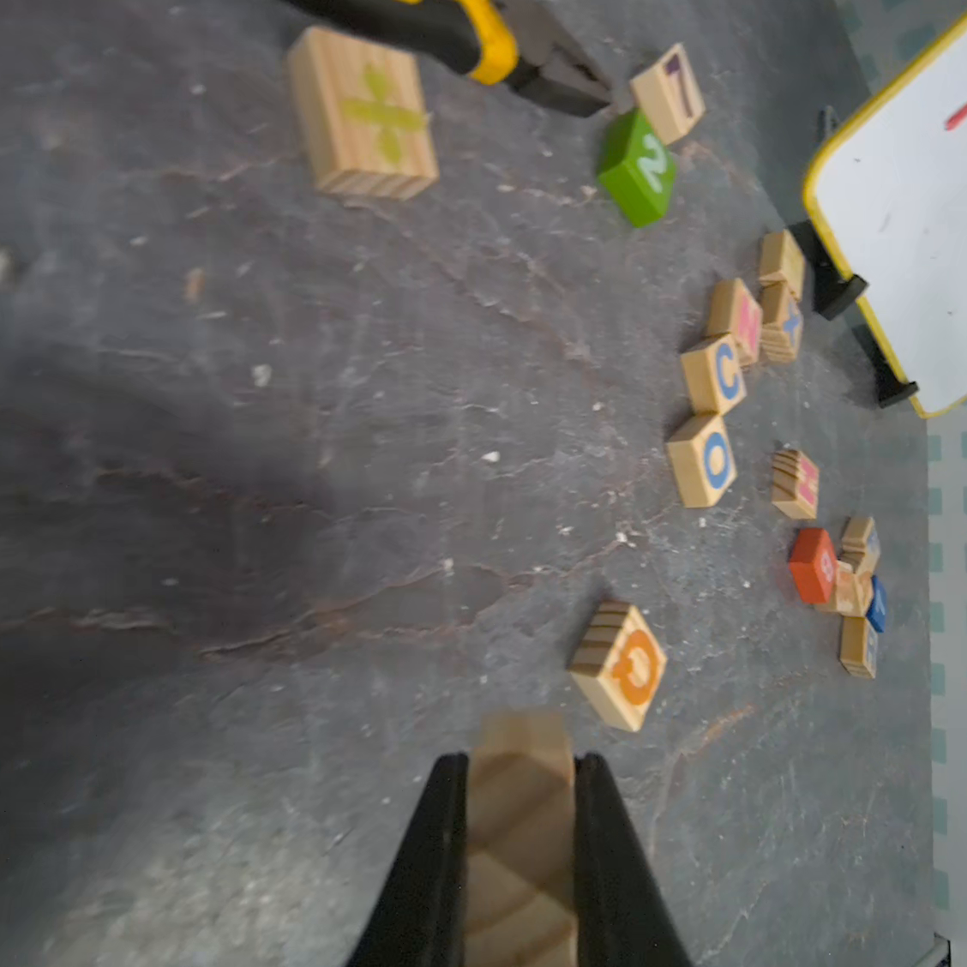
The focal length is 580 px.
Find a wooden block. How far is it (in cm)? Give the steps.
Pixel: (665, 87)
Endpoints: (652, 65), (694, 124)
Apparent size = sqrt((694 - 652)^2 + (124 - 65)^2) = 72 px
Real size: about 3.0 cm
Distance from the camera = focal length * real size / apparent size = 580 * 3.0 / 72 = 24.2 cm
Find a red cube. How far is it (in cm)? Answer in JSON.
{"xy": [813, 566], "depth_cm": 32.6}
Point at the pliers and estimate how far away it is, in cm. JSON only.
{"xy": [448, 12], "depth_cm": 15.7}
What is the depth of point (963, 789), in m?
0.572
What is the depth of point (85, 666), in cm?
10.5
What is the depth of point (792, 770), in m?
0.319
